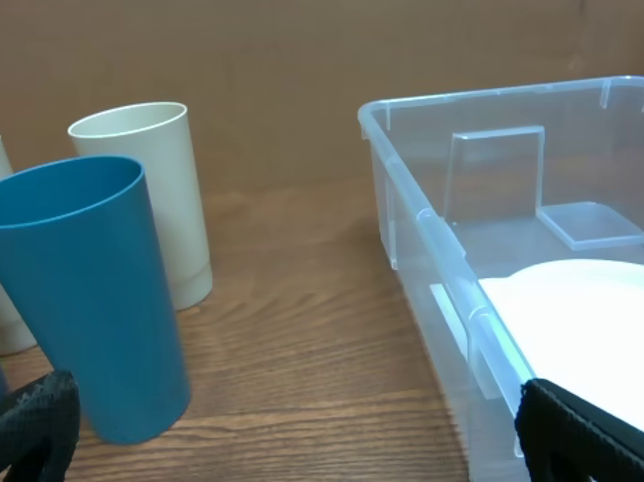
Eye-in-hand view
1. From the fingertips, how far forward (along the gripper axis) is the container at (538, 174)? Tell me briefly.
About 366 mm along the axis.
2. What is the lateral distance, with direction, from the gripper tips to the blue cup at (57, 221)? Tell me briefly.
It's 109 mm to the left.
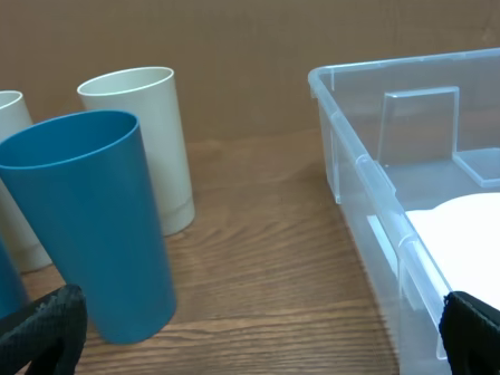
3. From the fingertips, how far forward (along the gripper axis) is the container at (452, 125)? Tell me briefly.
About 365 mm along the axis.
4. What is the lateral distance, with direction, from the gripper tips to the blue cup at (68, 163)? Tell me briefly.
It's 109 mm to the left.
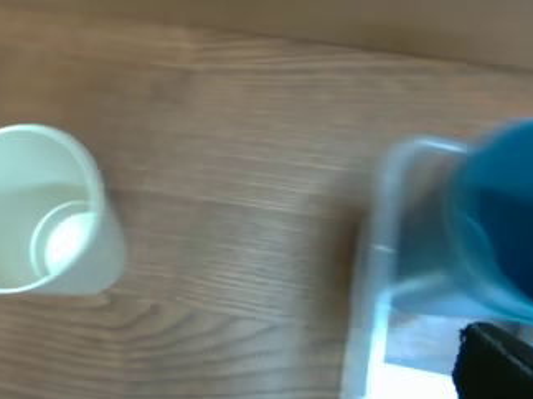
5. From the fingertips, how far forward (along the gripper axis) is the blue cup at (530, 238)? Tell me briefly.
About 183 mm along the axis.
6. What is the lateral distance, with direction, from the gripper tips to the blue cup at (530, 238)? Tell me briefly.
It's 188 mm to the right.
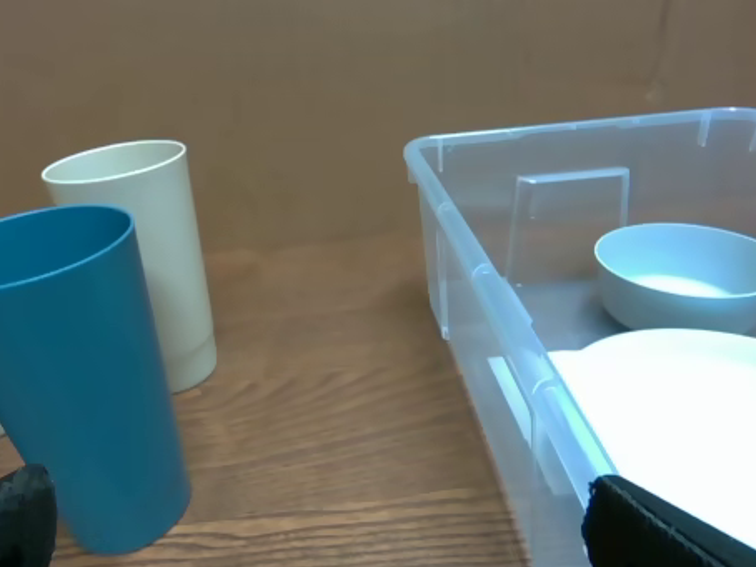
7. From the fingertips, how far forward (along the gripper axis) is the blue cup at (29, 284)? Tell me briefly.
About 110 mm along the axis.
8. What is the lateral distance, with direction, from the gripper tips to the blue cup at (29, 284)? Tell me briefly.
It's 109 mm to the left.
